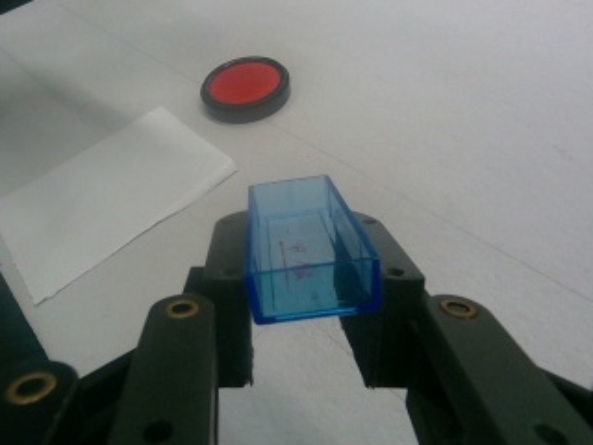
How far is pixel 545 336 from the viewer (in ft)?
0.606

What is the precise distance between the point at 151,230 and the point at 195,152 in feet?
0.227

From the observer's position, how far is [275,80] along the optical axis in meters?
0.303

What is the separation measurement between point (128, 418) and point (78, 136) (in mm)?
315

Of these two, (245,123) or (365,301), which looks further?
(245,123)

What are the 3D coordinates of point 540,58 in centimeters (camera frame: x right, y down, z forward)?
(17.4, -11.8, 30.5)

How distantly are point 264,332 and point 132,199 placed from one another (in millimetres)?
131

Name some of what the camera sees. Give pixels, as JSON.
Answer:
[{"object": "clear blue cap", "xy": [306, 251]}]

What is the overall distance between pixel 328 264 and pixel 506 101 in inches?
10.21

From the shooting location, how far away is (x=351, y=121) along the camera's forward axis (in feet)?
0.932

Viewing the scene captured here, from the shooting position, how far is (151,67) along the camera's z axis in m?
0.357

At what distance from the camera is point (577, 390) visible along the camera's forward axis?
0.066 metres

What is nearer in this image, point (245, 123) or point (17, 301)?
point (17, 301)

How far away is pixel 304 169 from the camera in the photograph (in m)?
0.260

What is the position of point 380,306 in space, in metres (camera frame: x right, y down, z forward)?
(0.015, 0.016, 0.076)

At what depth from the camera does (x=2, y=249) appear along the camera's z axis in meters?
0.242

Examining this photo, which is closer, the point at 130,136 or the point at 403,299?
the point at 403,299

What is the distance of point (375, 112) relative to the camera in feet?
0.942
